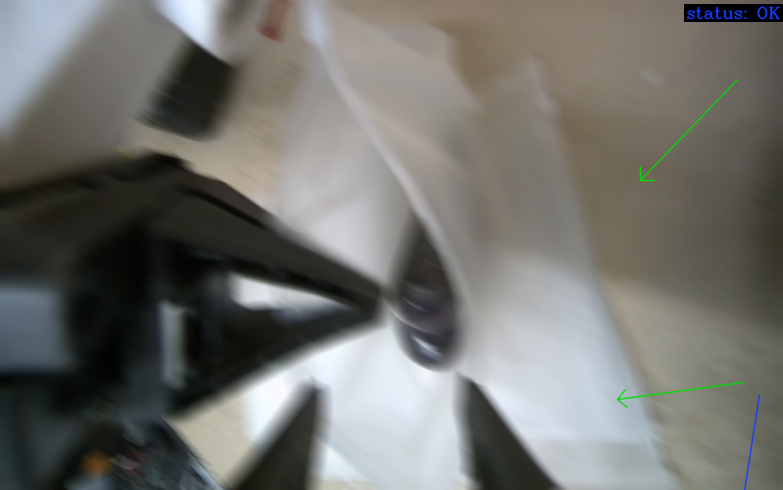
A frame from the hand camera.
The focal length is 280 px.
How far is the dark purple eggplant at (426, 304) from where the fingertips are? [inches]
1.7 in
